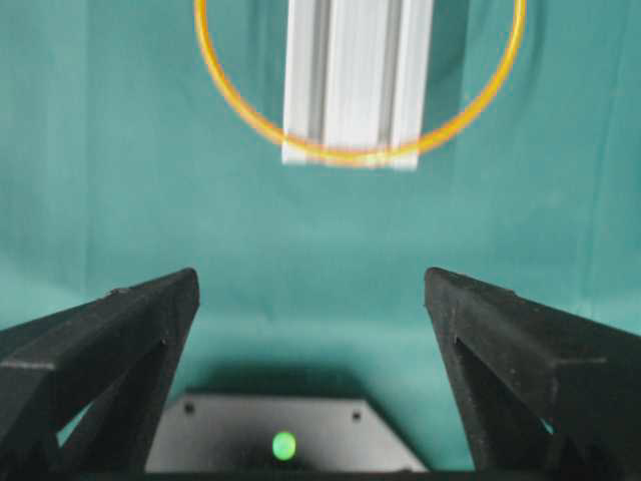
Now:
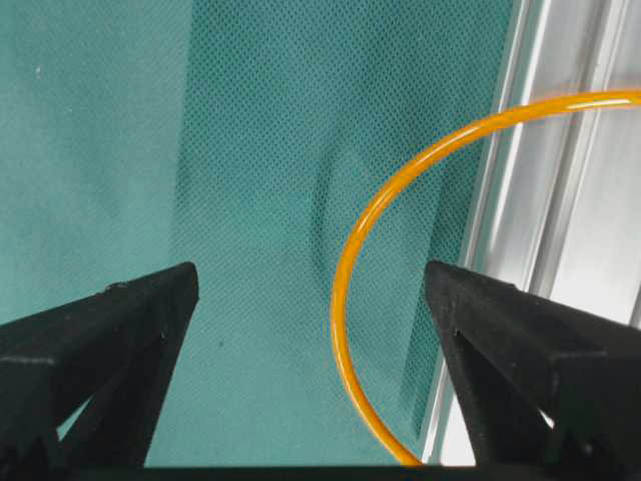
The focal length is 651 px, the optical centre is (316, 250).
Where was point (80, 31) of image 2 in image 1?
out of view
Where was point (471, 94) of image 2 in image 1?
out of view
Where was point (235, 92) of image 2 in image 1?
out of view
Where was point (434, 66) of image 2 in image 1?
out of view
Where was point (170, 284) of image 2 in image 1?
on the gripper
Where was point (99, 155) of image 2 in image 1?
out of view
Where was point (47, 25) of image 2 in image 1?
out of view
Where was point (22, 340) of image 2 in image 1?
on the gripper
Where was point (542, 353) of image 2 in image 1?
on the gripper
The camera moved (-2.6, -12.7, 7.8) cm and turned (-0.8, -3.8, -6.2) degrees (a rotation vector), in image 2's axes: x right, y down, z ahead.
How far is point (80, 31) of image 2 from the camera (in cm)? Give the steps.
In image 1: out of view, so can't triangulate
Depth by eye ≈ 19.4 cm
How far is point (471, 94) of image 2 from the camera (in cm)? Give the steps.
In image 1: out of view, so can't triangulate
Depth by eye ≈ 19.4 cm
